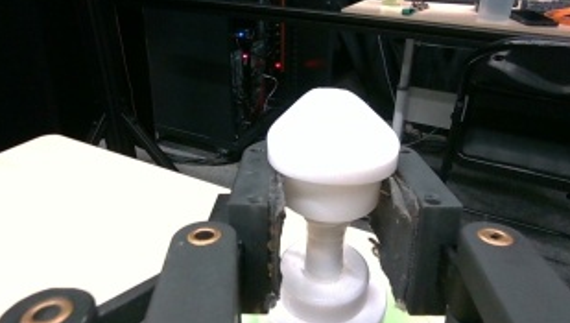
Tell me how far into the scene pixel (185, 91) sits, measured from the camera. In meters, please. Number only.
1.703
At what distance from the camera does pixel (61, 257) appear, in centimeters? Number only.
42.0
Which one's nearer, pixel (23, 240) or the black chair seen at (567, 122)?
pixel (23, 240)
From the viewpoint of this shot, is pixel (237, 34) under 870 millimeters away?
No.
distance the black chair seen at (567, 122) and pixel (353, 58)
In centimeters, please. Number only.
105.7
